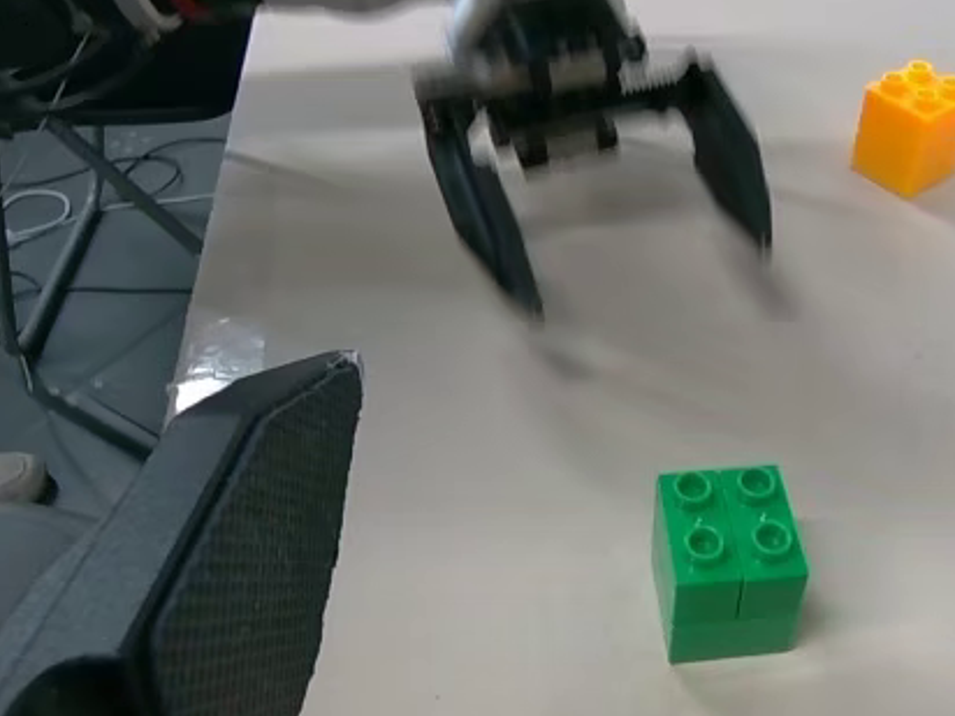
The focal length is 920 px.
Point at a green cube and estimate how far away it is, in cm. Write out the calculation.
Position in the image: (733, 561)
Edges: (721, 468), (740, 657)
Span in the image = sqrt((740 - 721)^2 + (657 - 468)^2) = 190 px
True span: about 4.8 cm
Distance from the camera = focal length * true span / span in the image = 920 * 4.8 / 190 = 23.2 cm
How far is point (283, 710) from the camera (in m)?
0.08
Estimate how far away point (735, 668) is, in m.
0.23
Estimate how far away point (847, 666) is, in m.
0.23
